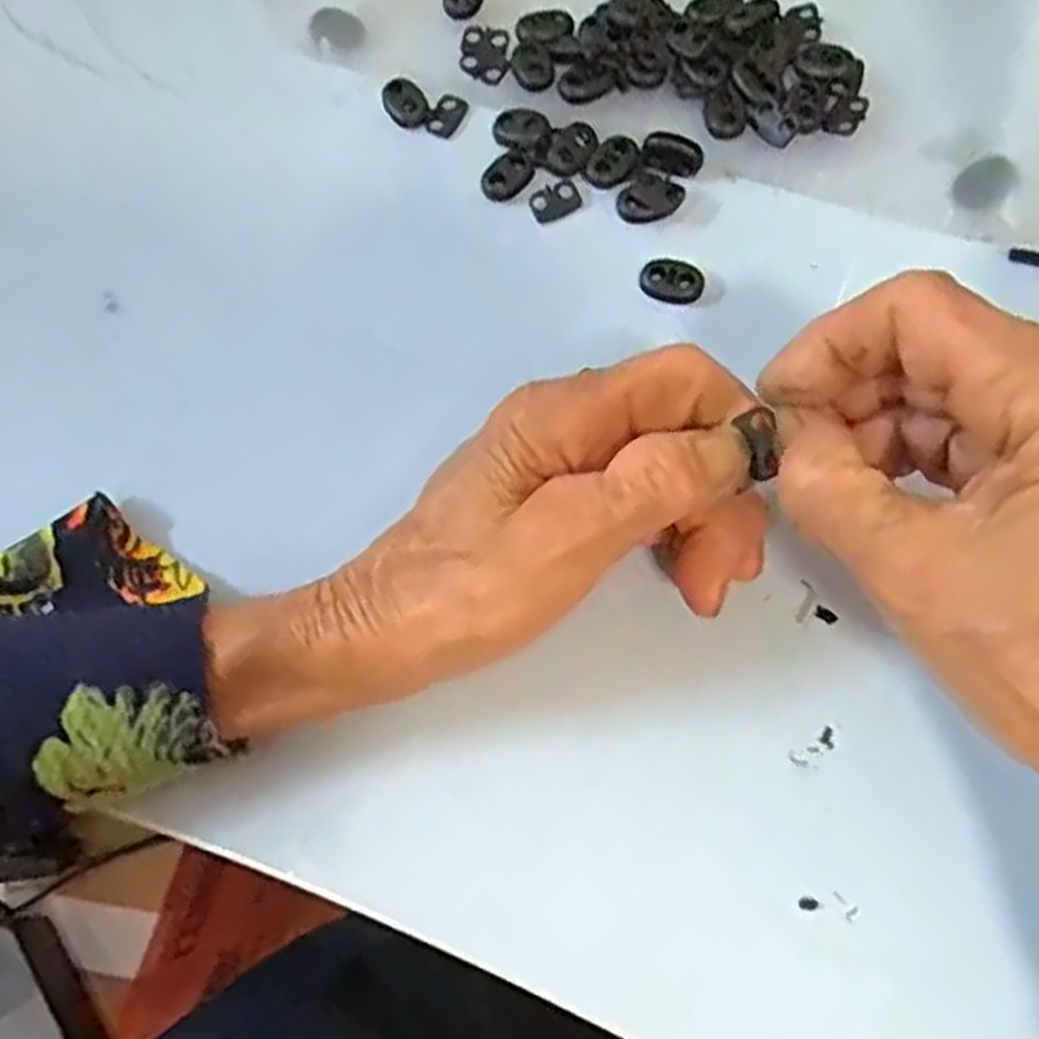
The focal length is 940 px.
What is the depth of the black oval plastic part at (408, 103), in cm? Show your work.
Edges: (404, 78), (405, 128)
Actual span ≈ 1.9 cm
Span in pixels = √((405 - 404)² + (128 - 78)²) = 50 px
Distance = focal length × actual span / span in pixels = 940 × 1.9 / 50 = 35.7 cm
